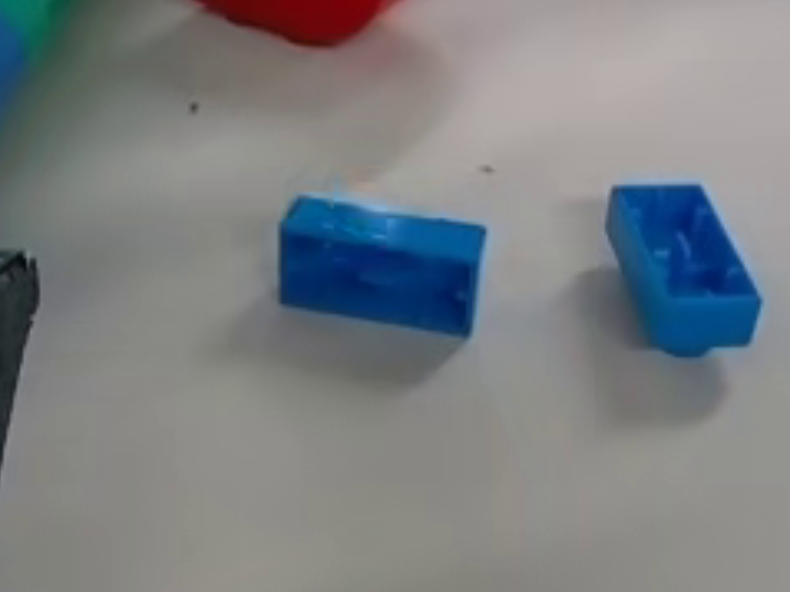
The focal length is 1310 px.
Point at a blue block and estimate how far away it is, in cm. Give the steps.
Position in the image: (355, 259)
Opposite edges: (280, 248), (478, 282)
Apparent span = √((478 − 280)² + (282 − 248)²) = 201 px
Real span ≈ 3.2 cm
Distance = focal length × real span ÷ apparent span = 1310 × 3.2 ÷ 201 = 20.9 cm
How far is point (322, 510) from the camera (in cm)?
17.6
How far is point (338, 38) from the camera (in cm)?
28.2
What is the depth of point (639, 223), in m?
0.22
